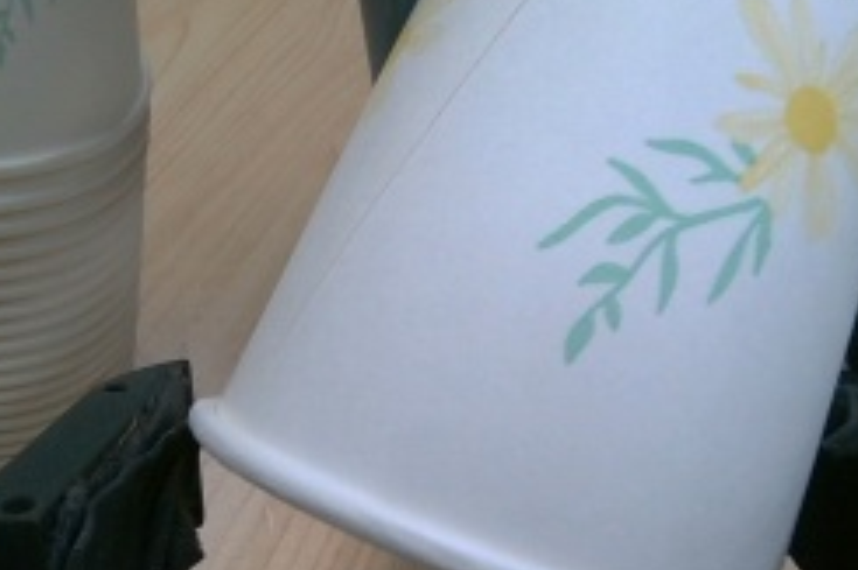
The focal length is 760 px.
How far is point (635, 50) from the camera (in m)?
0.067
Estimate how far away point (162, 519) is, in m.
0.081
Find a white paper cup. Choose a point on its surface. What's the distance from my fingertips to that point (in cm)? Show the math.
Where the fingertips would meet: pixel (480, 409), depth ~ 11.2 cm
White paper cup: pixel (530, 393), depth ~ 6.6 cm
Forward = object depth - fingertip depth = 6.6 - 11.2 = -4.6 cm
Right of the fingertips ~ 0.0 cm
Down from the fingertips ~ -0.2 cm
Total distance = sqrt(forward**2 + right**2 + down**2) = sqrt((-4.6)**2 + 0.0**2 + (-0.2)**2) = 4.6 cm
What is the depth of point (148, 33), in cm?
34.8
